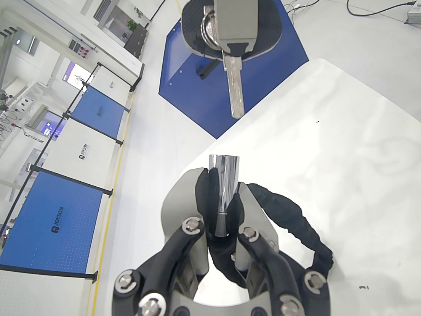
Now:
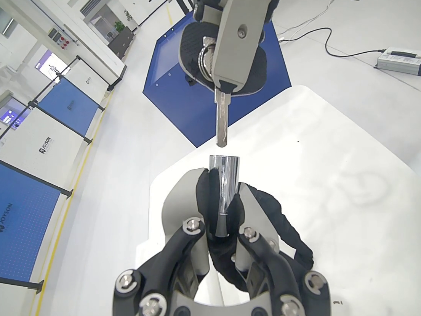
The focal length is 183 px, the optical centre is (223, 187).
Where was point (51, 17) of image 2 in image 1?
[68, 29]
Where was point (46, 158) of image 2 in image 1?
[86, 163]
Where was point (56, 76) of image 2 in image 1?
[82, 85]
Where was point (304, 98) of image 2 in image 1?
[322, 72]
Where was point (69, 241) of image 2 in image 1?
[115, 234]
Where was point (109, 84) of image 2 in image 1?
[131, 85]
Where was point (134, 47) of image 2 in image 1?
[149, 44]
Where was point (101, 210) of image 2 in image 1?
[139, 205]
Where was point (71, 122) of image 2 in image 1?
[102, 127]
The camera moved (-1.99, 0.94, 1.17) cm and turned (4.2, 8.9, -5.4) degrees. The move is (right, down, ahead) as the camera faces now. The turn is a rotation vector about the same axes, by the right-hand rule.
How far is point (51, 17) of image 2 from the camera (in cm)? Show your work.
In image 1: (68, 29)
Lens distortion: too large to triangulate
Depth ≈ 359.4 cm
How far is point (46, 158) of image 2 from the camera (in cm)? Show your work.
In image 1: (86, 163)
Lens distortion: too large to triangulate
Depth ≈ 288.4 cm
